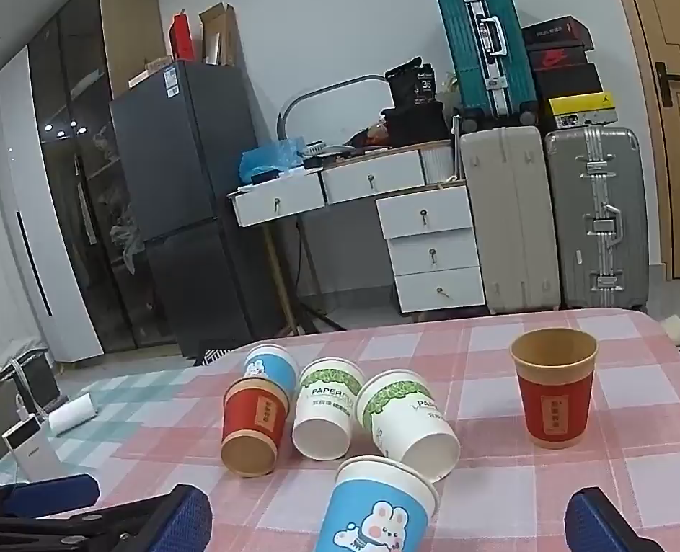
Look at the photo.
### Would you say the point at x=62, y=506 or the point at x=398, y=251 is farther from the camera?
The point at x=398, y=251

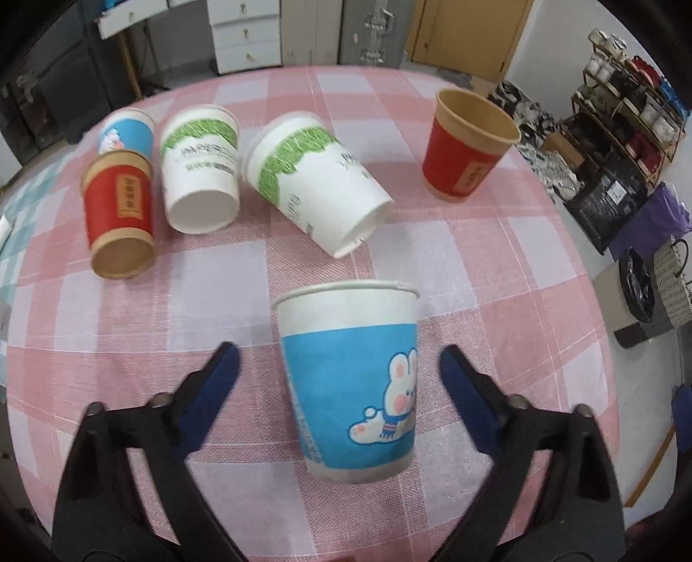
### Would you say the point at x=331, y=57 or the point at x=437, y=358 is farther from the camera?
The point at x=331, y=57

